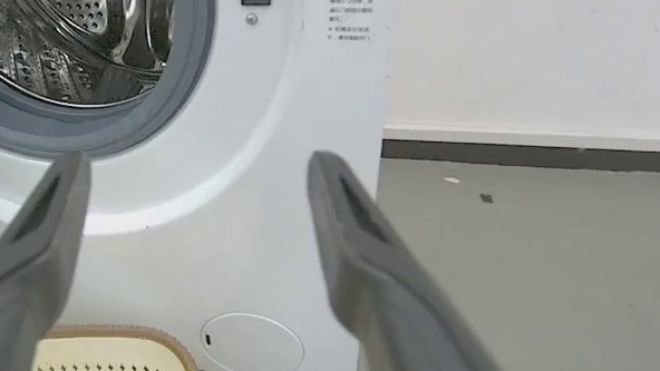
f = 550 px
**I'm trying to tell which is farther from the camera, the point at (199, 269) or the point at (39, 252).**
The point at (199, 269).

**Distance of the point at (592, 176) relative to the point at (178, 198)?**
Approximately 79.3 cm.

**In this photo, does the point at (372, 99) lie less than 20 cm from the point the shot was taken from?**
No.

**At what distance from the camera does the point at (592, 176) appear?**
Approximately 105.5 cm.

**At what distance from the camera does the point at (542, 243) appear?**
Approximately 90.9 cm.

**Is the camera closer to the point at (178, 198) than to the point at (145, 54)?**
Yes.

